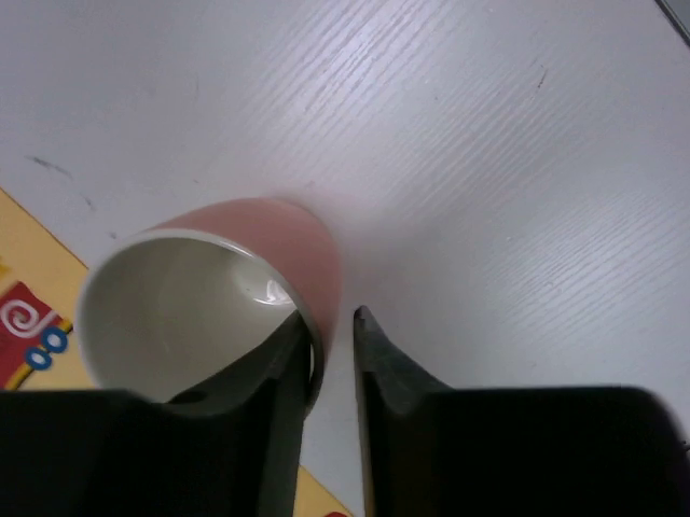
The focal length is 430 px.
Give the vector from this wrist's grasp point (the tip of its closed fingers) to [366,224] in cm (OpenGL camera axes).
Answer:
(1.5, 3.8, -7.2)

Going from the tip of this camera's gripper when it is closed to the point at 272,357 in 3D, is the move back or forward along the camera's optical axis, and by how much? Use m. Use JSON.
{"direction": "back", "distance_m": 0.051}

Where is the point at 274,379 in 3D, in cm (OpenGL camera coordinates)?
(-1.4, -2.3, -8.5)

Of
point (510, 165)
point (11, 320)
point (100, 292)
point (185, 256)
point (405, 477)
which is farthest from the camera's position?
point (11, 320)

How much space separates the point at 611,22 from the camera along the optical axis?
18.4cm

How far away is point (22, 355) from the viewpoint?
0.891 feet

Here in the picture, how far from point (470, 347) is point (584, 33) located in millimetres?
160

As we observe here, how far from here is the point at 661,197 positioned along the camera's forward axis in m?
0.202

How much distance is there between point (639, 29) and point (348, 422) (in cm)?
24.8

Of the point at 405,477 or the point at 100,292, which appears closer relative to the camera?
the point at 405,477

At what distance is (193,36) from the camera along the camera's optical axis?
7.99 inches

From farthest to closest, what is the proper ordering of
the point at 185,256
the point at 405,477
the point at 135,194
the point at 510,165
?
1. the point at 135,194
2. the point at 510,165
3. the point at 185,256
4. the point at 405,477

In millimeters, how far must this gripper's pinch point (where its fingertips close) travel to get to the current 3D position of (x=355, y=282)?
83

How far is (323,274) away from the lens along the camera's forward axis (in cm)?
17.1

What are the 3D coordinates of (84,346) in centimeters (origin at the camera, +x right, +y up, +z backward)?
(-8.4, -2.7, -13.6)

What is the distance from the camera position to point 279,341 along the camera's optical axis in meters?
0.108

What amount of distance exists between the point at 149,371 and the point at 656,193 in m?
0.237

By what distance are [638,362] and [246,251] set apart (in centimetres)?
22.1

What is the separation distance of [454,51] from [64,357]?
11.32 inches

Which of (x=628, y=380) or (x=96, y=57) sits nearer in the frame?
(x=96, y=57)

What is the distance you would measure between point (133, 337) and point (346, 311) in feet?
0.371

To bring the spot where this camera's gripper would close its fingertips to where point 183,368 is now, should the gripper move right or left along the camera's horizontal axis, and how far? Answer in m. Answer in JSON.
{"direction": "left", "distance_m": 0.060}

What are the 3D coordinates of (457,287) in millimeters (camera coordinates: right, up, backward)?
(59, -13, -226)

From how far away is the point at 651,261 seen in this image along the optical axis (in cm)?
21.1

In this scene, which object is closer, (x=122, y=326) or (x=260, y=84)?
(x=122, y=326)

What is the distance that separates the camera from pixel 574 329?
22.6 centimetres

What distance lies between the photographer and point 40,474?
0.098 ft
